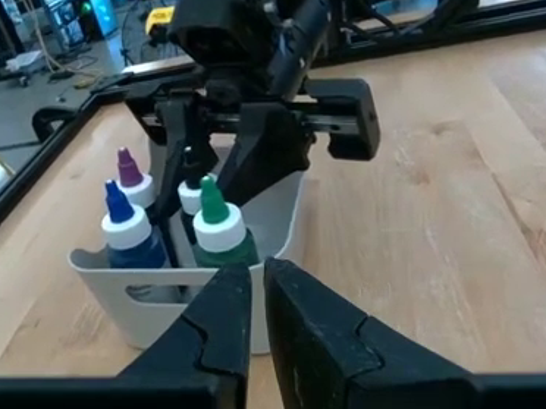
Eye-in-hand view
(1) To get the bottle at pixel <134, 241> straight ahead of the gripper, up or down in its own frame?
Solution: down
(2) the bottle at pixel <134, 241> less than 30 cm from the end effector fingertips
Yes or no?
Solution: yes
